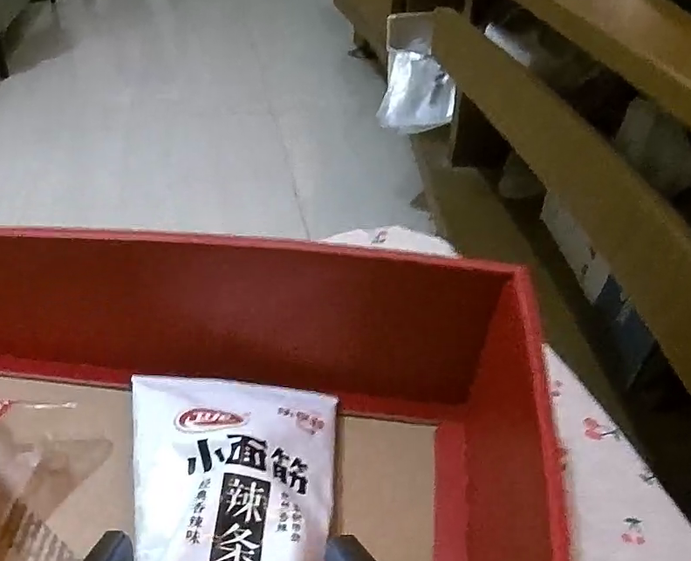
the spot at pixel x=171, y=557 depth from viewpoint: 16.1 cm
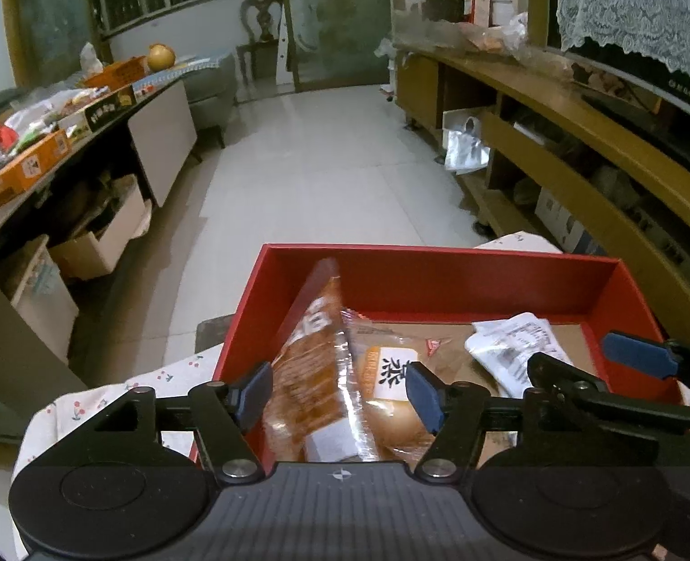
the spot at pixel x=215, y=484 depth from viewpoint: 5.5 cm
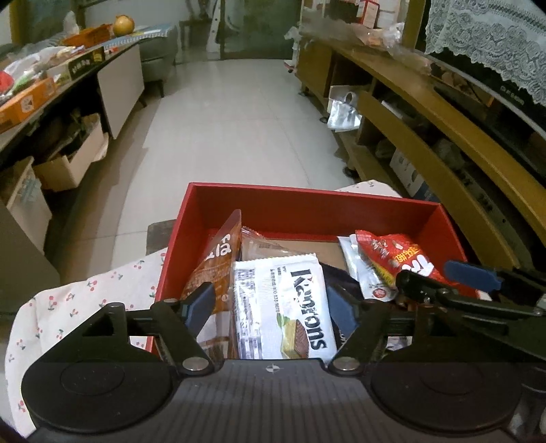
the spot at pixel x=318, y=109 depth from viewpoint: 122.3 cm
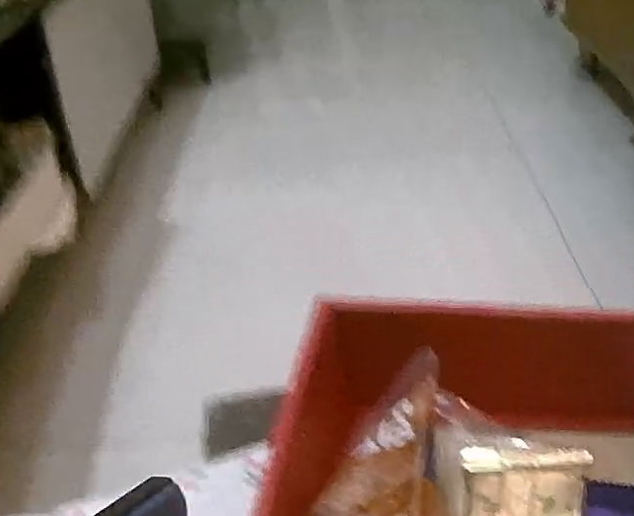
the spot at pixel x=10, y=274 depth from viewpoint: 78.8 cm
